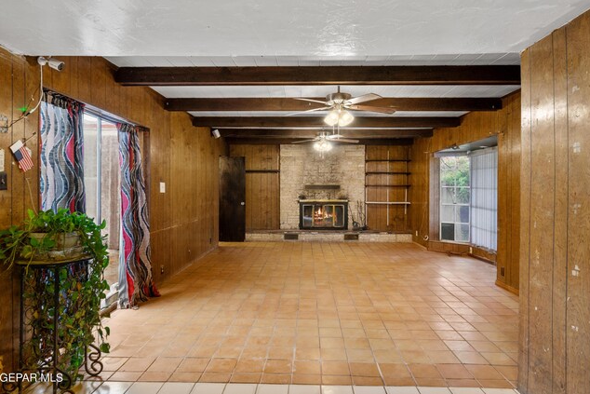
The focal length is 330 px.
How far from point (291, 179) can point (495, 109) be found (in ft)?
18.3

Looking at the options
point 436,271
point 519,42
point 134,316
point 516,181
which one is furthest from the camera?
point 436,271

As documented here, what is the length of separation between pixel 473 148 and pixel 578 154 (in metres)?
5.65

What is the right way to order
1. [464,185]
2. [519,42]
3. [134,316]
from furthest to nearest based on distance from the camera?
[464,185] → [134,316] → [519,42]

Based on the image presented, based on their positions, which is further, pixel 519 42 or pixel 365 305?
pixel 365 305

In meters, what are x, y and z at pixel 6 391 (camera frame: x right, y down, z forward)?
(-1.90, 1.28, 2.17)

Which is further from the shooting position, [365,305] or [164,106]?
[164,106]

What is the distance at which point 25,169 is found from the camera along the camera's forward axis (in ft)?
7.87

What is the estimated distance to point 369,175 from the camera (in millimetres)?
9510

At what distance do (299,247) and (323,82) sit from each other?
195 inches

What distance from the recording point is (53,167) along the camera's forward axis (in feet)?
8.87

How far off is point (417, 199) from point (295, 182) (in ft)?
11.0

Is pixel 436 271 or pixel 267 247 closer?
pixel 436 271

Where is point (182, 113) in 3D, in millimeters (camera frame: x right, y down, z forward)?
(-1971, -1471, 5787)

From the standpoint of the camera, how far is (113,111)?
3.57 m

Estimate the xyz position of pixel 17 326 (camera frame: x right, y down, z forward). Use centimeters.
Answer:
(-198, 92, 235)

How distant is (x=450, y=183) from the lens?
7.58m

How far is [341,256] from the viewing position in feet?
22.8

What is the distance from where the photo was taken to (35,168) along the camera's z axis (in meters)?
2.53

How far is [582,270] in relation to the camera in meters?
1.78

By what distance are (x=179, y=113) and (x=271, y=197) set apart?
4406 mm

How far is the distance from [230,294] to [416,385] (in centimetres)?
266

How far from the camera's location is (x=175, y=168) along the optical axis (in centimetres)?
537
